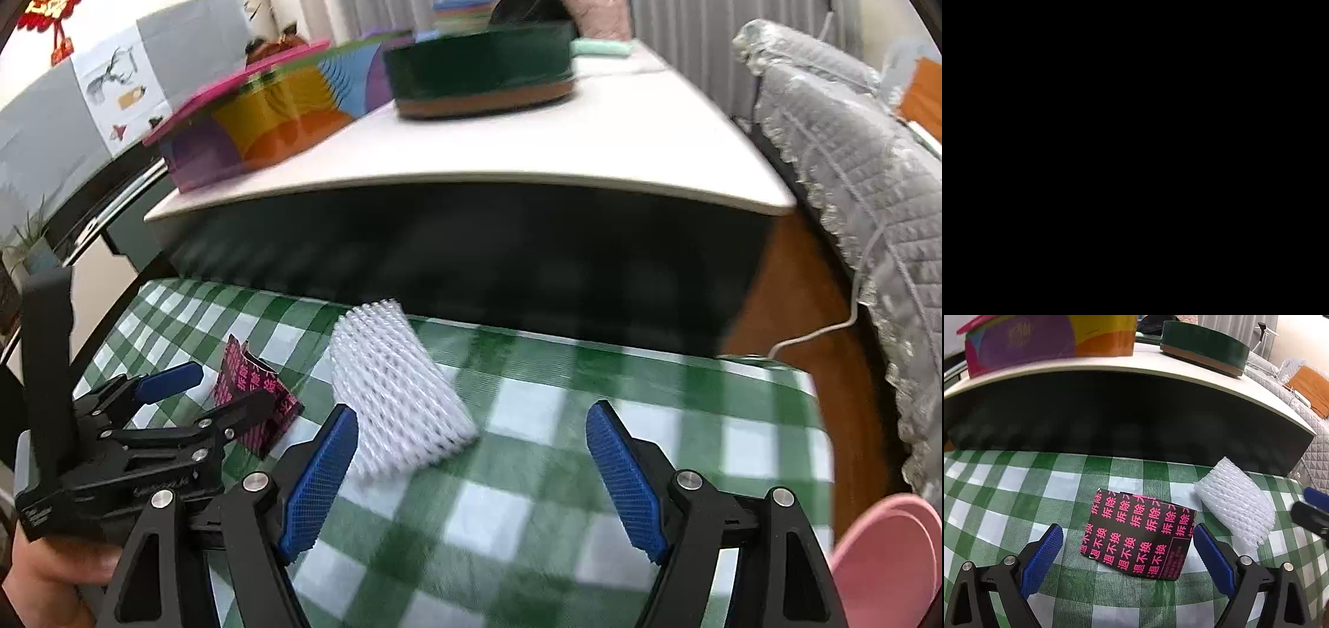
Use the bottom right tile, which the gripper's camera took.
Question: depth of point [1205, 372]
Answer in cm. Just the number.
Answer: 16.1

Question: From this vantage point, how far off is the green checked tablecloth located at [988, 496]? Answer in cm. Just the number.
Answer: 12.8

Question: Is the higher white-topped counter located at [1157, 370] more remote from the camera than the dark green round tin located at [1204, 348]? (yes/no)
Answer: No.

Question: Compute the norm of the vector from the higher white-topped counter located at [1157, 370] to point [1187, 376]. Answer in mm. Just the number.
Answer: 27

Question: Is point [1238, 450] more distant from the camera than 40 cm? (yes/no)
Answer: No.

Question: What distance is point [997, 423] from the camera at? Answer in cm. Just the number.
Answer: 14.7

